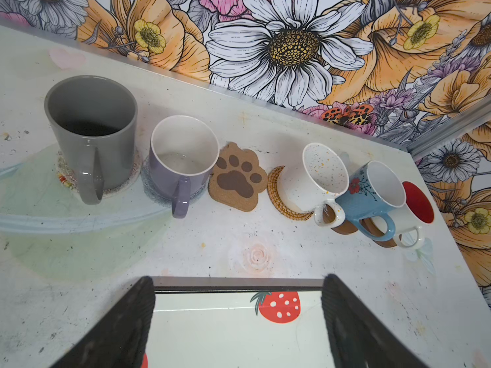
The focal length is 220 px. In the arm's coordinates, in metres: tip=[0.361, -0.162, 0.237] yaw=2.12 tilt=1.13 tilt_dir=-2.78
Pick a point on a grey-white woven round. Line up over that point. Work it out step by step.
Grey-white woven round: at (66, 177)
Spot straight below the gripper: (165, 320)
Gap right in the image ≈ -0.152 m
Gap up in the image ≈ 0.142 m
Image right, in the arm's axes = (cos(yaw), sin(yaw)) = (cos(2.12), sin(2.12)) = (-0.522, 0.853)
Image up, in the arm's axes = (-sin(yaw), cos(yaw)) = (-0.853, -0.522)
Move = gap right × image right + gap up × image up = -0.152 × (-0.522, 0.853) + 0.142 × (-0.853, -0.522) = (-0.042, -0.204) m
Goal = tip + move = (0.361, -0.162) + (-0.042, -0.204) = (0.319, -0.366) m
Distance to move = √((-0.042)² + (-0.204)²) = 0.208 m
Lined up before the move (within 0.02 m)? 0.208 ≥ 0.02, so no
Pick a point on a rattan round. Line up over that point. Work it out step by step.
Rattan round: at (275, 196)
Spot straight below the gripper: (165, 320)
Gap right in the image ≈ 0.163 m
Gap up in the image ≈ 0.180 m
Image right, in the arm's axes = (cos(yaw), sin(yaw)) = (cos(2.12), sin(2.12)) = (-0.522, 0.853)
Image up, in the arm's axes = (-sin(yaw), cos(yaw)) = (-0.853, -0.522)
Move = gap right × image right + gap up × image up = 0.163 × (-0.522, 0.853) + 0.180 × (-0.853, -0.522) = (-0.239, 0.045) m
Goal = tip + move = (0.361, -0.162) + (-0.239, 0.045) = (0.122, -0.117) m
Distance to move = √((-0.239)² + 0.045²) = 0.243 m
Lined up before the move (within 0.02 m)? 0.243 ≥ 0.02, so no
